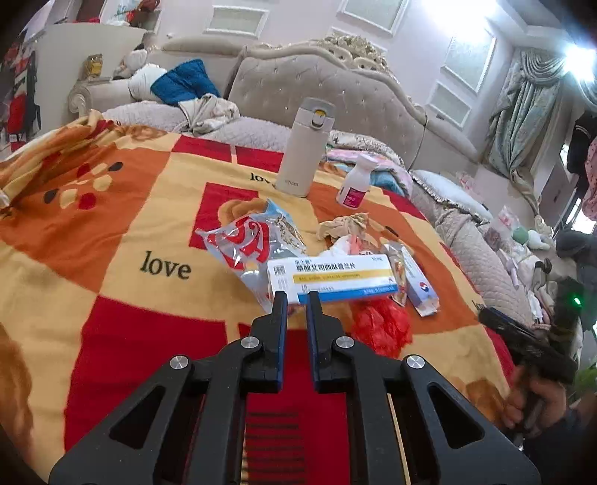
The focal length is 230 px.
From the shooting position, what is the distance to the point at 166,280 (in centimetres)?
19.2

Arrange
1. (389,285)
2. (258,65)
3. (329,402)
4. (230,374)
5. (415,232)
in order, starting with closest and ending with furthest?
(230,374) < (329,402) < (389,285) < (415,232) < (258,65)

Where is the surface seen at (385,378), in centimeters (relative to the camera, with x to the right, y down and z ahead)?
(3.1, 4.6, 6.4)

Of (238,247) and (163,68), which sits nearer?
(238,247)

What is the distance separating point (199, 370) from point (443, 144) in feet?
7.113

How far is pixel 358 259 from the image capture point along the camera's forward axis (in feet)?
0.670

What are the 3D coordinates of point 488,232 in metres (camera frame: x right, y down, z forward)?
(1.202, -0.069, 1.047)

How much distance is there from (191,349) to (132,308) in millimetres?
65

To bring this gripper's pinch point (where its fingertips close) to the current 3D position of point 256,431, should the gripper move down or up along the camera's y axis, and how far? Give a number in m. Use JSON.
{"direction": "down", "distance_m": 0.094}

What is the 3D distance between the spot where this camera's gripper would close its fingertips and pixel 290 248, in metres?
0.090

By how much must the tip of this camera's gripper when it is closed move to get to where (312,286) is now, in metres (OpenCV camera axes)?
(0.014, -0.001, 0.047)

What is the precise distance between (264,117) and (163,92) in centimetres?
75.5

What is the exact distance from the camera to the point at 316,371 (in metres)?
0.072

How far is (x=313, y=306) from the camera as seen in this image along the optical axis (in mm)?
108

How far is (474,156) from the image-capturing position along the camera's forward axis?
5.157 ft

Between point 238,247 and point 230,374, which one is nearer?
point 230,374

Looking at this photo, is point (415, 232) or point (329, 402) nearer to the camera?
point (329, 402)

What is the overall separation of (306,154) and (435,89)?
198.0cm

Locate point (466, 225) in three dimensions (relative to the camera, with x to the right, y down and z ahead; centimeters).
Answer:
(102.9, -11.1, 109.3)

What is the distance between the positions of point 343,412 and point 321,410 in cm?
2.0

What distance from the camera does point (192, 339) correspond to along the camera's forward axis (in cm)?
16.0

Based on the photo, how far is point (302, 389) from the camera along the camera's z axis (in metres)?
0.155

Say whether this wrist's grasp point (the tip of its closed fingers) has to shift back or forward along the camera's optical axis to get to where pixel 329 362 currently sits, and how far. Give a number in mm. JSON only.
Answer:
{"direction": "back", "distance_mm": 56}

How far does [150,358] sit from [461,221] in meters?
1.485

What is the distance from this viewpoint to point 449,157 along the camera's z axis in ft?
5.195

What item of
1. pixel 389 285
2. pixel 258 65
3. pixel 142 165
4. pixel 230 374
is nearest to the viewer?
pixel 230 374

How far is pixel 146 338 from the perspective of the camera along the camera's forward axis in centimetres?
14.3
